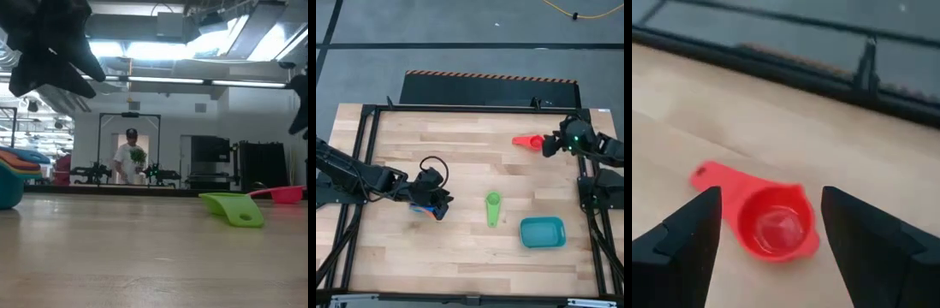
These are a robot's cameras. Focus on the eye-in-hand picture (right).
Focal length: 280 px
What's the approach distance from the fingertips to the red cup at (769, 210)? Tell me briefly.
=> Approx. 112 mm.
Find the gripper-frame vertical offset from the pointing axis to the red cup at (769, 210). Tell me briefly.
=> 76 mm down in the tool frame.
